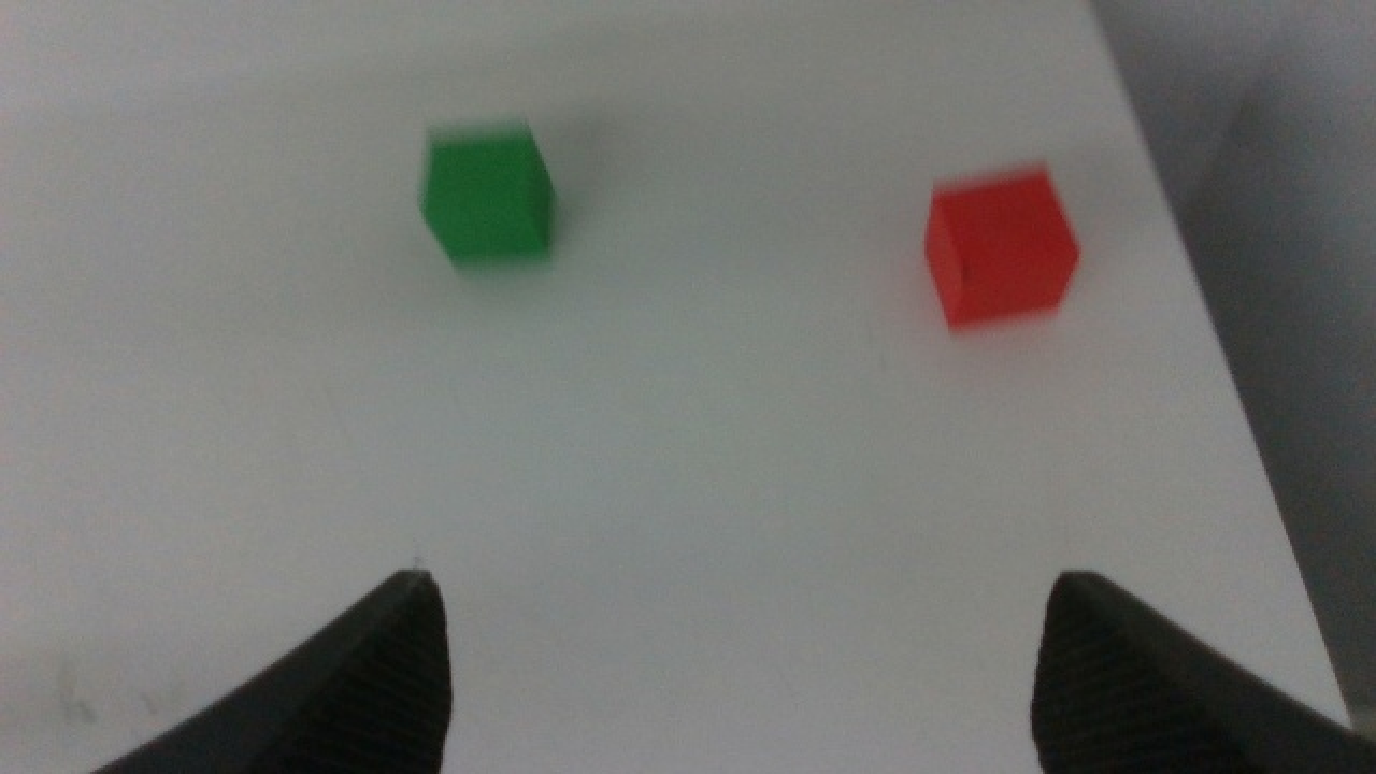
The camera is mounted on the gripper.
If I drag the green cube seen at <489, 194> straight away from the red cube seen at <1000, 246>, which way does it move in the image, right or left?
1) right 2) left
2)
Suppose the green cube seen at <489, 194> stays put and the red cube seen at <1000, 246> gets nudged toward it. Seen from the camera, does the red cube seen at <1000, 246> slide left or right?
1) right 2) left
2)
